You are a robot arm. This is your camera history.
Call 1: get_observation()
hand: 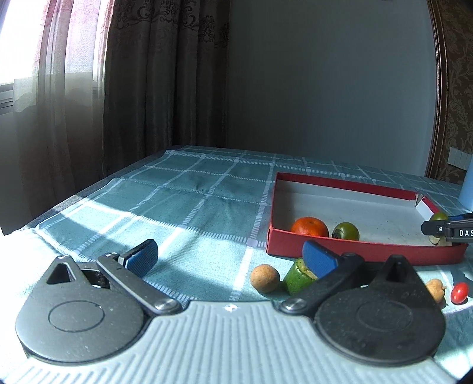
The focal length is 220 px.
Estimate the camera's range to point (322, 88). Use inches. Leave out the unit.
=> 41.7
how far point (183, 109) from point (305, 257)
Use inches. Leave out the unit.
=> 38.6
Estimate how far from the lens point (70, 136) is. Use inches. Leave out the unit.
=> 23.5
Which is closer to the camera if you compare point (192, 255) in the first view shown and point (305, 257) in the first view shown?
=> point (305, 257) in the first view shown
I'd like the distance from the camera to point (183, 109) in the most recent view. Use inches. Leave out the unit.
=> 38.5
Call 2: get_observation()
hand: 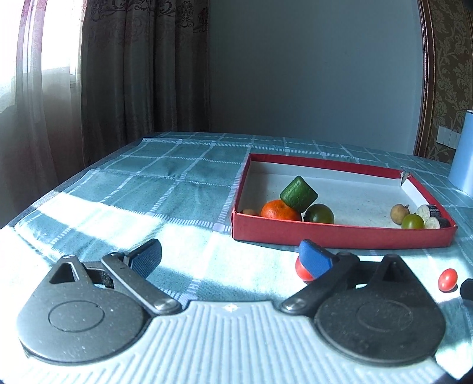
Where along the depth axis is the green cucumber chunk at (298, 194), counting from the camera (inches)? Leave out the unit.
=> 8.6
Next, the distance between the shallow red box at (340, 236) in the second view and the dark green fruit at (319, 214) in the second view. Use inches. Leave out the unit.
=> 1.3
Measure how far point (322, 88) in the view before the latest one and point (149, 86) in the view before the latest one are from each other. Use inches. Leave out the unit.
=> 34.9
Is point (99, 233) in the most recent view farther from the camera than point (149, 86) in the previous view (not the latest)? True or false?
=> false
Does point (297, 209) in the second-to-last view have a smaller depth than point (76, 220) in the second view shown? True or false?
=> false
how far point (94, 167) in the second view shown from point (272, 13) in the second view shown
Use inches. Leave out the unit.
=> 47.6
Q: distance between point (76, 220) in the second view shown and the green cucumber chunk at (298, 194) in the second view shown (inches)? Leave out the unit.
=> 11.1
